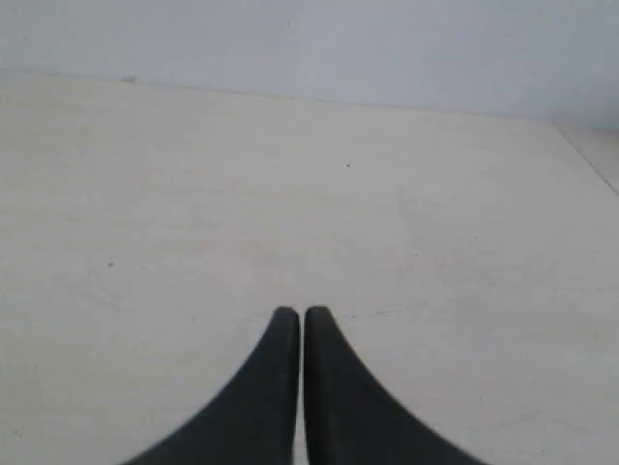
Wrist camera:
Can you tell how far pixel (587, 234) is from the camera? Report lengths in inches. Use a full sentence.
Pixel (587, 234) sits 18.6 inches from the camera.
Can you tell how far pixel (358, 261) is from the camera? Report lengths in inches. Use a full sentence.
Pixel (358, 261) sits 15.9 inches from the camera.
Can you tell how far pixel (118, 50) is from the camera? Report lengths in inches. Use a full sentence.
Pixel (118, 50) sits 24.8 inches from the camera.
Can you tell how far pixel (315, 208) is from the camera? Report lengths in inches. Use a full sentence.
Pixel (315, 208) sits 18.1 inches from the camera.
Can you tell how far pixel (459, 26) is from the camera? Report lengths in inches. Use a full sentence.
Pixel (459, 26) sits 24.0 inches from the camera.
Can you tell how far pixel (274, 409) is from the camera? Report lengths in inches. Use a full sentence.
Pixel (274, 409) sits 2.9 inches from the camera.
